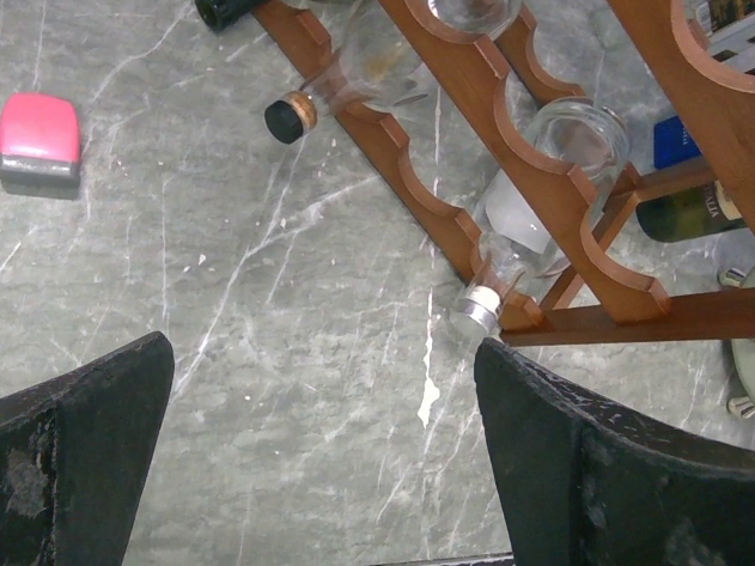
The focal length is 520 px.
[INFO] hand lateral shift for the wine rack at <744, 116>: right: 0.184 m
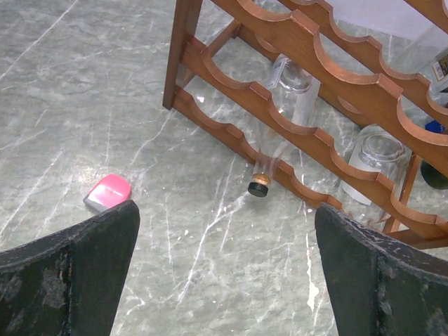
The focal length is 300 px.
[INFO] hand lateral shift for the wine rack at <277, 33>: right: 0.040 m
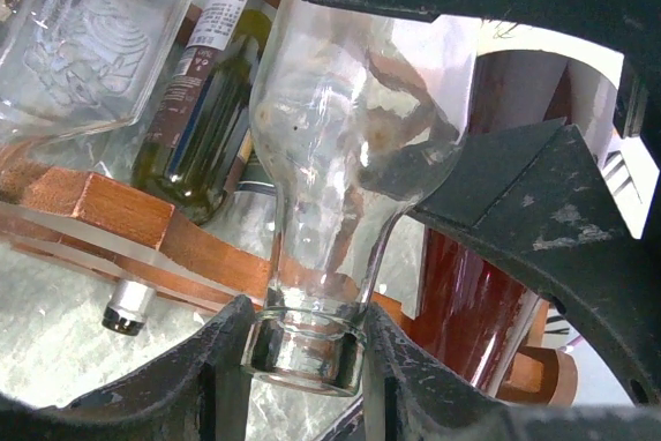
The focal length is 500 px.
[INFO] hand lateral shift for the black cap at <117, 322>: left: 0.144 m
